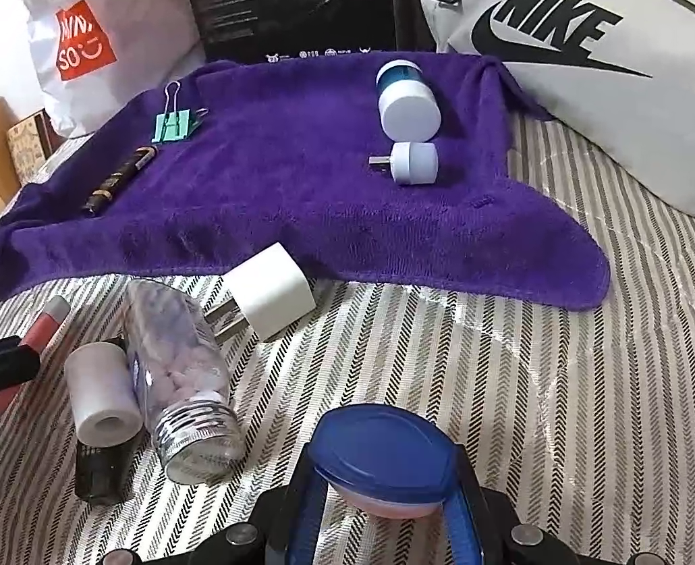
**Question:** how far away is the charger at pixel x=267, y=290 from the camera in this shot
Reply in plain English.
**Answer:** The estimated depth of the charger at pixel x=267, y=290 from the camera is 0.159 metres.

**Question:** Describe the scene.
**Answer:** A gripper holds a small blue-lidded container above a patterned fabric surface scattered with small items, including a clear bottle and a white plug. Behind them, a purple towel holds a binder clip and a few other objects. Shopping bags and a black box stand at the back.

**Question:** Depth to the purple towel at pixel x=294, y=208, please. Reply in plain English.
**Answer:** The purple towel at pixel x=294, y=208 sits 0.167 metres from the camera.

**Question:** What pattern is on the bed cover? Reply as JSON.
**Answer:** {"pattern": "stripes"}

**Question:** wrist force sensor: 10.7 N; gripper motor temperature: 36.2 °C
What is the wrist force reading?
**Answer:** The wrist force sensor reads 10.7 N.

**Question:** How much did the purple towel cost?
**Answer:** Can't tell from the photo.

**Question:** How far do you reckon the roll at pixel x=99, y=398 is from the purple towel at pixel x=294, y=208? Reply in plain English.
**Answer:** The roll at pixel x=99, y=398 and the purple towel at pixel x=294, y=208 are 0.105 metres apart.

